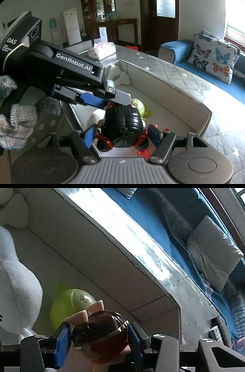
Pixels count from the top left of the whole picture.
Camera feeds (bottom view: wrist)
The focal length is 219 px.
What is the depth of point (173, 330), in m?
0.267
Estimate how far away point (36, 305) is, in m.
0.166
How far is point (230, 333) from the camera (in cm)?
157.4
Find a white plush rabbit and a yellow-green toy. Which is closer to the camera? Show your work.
White plush rabbit: at (3, 279), depth ≈ 15.1 cm
Yellow-green toy: at (71, 303), depth ≈ 19.0 cm
Compare the depths: 15.1 < 19.0
Answer: white plush rabbit
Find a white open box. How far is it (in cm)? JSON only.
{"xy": [79, 234], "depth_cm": 24.0}
